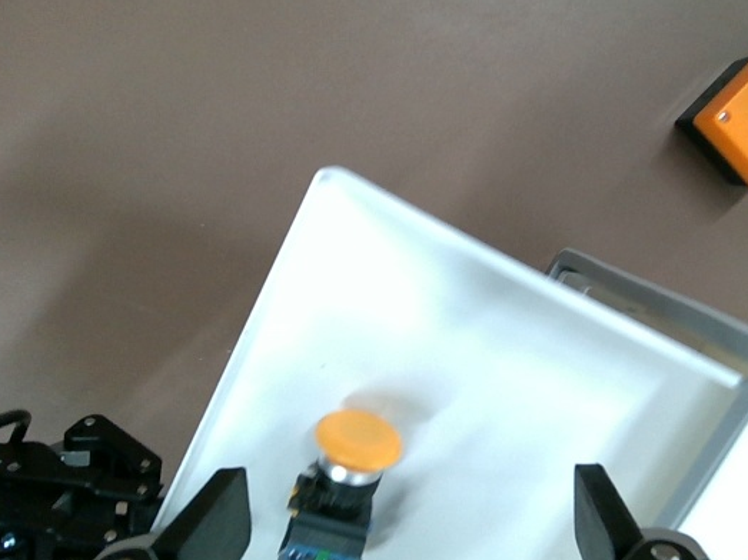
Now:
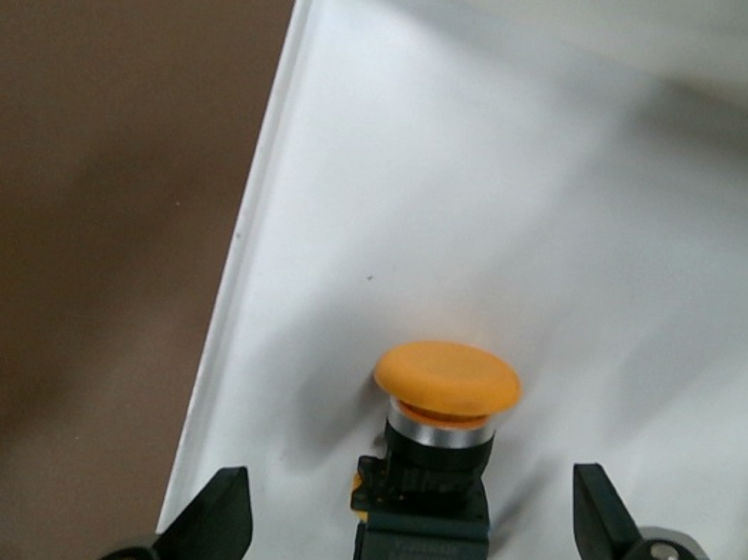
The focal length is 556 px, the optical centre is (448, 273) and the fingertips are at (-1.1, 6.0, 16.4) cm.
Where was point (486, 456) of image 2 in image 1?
[374, 489]
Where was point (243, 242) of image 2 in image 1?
[248, 336]
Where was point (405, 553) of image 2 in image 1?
[315, 539]
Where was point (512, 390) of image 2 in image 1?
[395, 455]
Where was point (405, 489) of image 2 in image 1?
[321, 502]
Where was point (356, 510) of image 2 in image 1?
[291, 508]
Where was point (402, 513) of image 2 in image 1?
[318, 515]
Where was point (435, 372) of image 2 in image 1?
[351, 437]
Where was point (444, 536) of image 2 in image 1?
[340, 532]
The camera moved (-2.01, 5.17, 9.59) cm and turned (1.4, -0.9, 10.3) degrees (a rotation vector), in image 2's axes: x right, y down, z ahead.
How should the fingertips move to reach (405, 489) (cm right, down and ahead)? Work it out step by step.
Match in image 1: (321, 502)
Lens distortion: too large to triangulate
Depth ≈ 16.3 cm
Right of the camera = (x - centre x) · depth / focal length = (405 - 448) · 16.3 / 556 = -1.3 cm
Down from the camera = (y - centre y) · depth / focal length = (489 - 273) · 16.3 / 556 = 6.3 cm
From the fingertips = (right, down, depth) - fingertips = (-1.3, 6.3, 16.3) - (-1.1, 6.0, 16.4) = (-0.2, 0.3, -0.1) cm
Between the fingers? yes
